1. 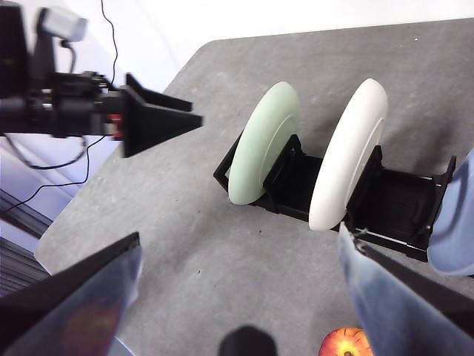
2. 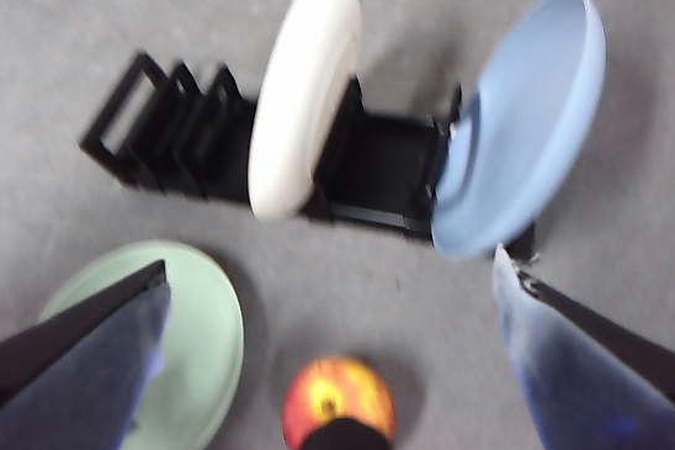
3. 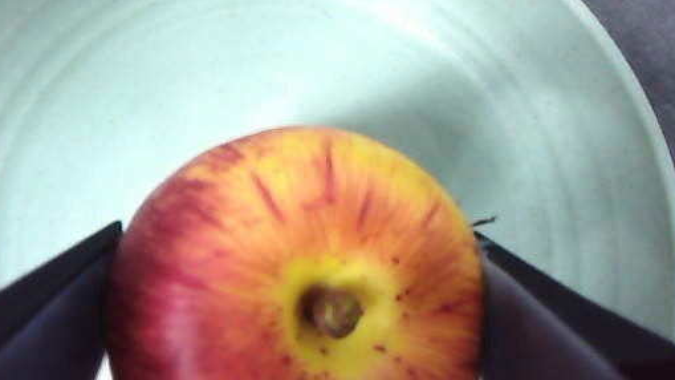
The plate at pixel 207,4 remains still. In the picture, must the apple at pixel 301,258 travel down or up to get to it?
Up
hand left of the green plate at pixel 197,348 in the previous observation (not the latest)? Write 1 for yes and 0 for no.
0
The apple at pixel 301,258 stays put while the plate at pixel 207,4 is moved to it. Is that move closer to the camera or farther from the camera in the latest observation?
Closer
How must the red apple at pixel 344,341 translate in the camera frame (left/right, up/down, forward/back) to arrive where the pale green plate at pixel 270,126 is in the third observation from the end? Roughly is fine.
Left 7 cm, then up 24 cm, then forward 8 cm
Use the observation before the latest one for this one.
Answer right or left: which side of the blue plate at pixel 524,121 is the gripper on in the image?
Left
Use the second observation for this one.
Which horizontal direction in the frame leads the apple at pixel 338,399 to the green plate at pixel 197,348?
Left
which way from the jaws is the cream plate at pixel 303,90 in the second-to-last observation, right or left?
Left
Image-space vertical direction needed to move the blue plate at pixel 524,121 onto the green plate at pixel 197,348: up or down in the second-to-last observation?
Down
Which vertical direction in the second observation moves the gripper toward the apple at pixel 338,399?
Down
